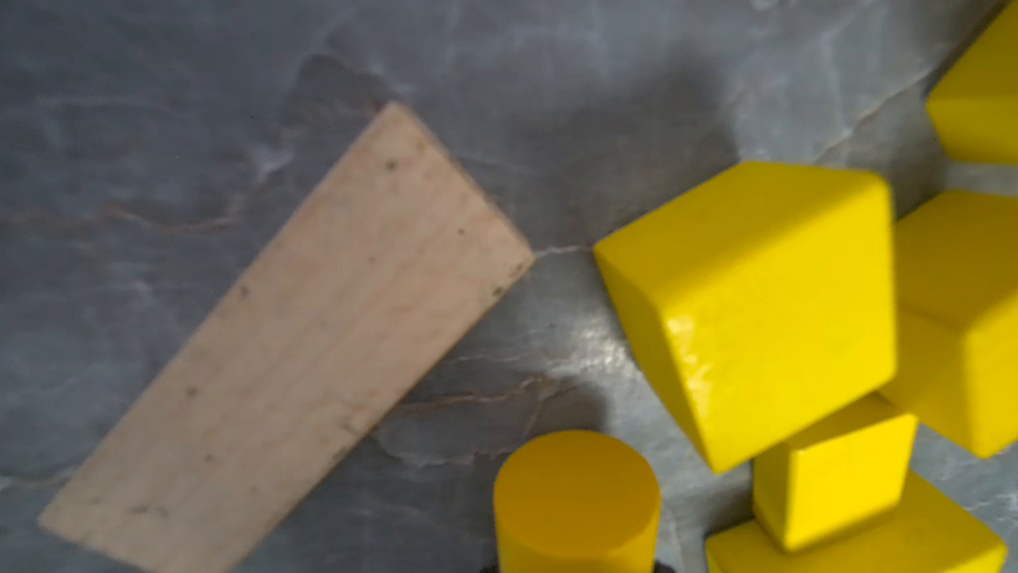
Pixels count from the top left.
The real-world length of the plain tan wooden block at (x=398, y=254) comes to approximately 8 centimetres.
Looking through the camera, the plain tan wooden block at (x=398, y=254) is about 6 centimetres away.
